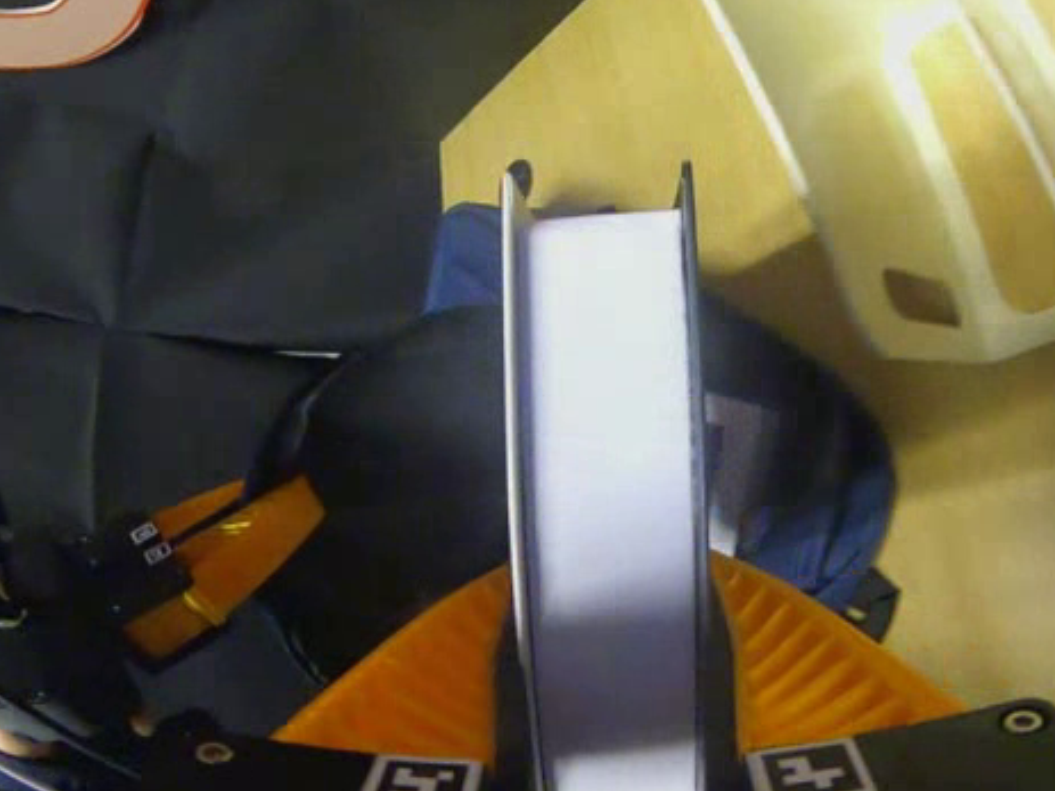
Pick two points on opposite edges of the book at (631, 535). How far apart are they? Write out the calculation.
Actual size ≈ 3.1 cm
Edge pixels: (512, 542), (707, 532)
Apparent size = √((707 - 512)² + (542 - 532)²) = 195 px
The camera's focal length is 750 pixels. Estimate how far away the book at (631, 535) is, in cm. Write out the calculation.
Depth = focal length × actual size / apparent size = 750 × 3.1 / 195 = 11.9 cm
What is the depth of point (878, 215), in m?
0.33
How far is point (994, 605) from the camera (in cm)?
33.6
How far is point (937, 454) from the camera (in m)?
0.38
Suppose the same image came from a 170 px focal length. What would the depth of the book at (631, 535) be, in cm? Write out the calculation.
Depth = focal length × actual size / apparent size = 170 × 3.1 / 195 = 2.7 cm
